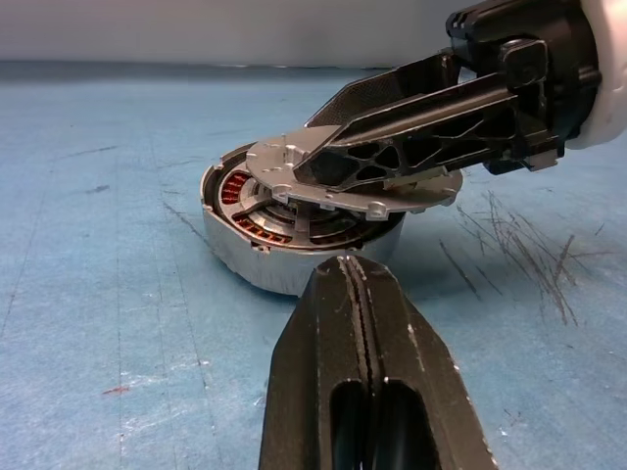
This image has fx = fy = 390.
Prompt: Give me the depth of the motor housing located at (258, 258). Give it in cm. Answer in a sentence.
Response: From the viewpoint of this photo, the motor housing located at (258, 258) is 15.1cm away.

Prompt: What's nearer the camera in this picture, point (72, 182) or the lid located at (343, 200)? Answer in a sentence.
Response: Of point (72, 182) and the lid located at (343, 200), nearest the camera position is the lid located at (343, 200).

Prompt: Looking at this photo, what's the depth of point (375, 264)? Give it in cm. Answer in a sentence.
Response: Point (375, 264) lies at roughly 9.1cm from the camera.

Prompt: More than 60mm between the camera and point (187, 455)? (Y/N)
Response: Y

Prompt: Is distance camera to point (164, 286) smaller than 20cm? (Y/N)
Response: Y

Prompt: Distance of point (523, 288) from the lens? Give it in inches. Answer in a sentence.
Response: The range from the camera to point (523, 288) is 7.4in.

